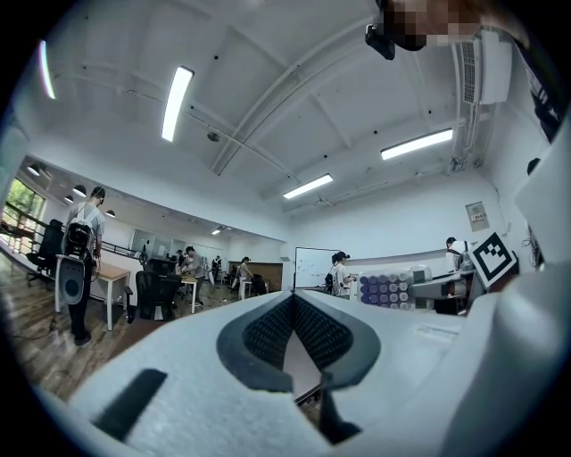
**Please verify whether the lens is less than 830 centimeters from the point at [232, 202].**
Yes

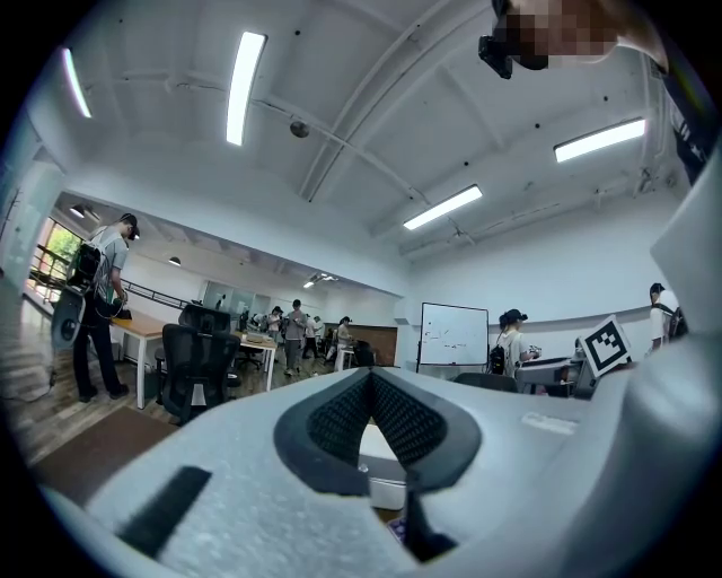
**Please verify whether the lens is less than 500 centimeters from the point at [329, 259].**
Yes

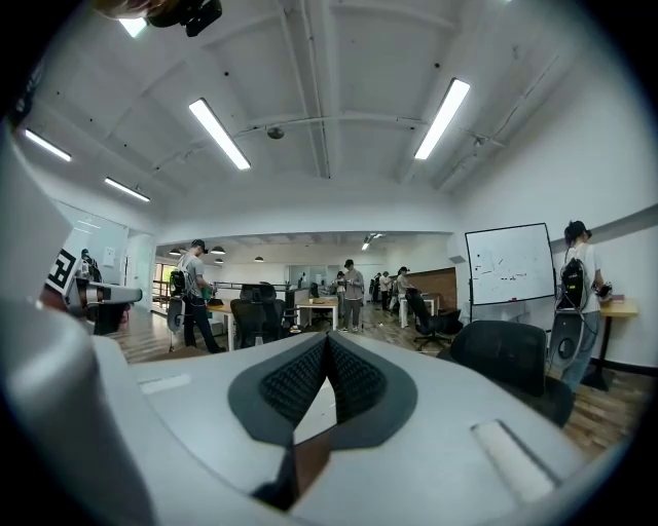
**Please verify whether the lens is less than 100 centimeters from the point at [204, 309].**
No

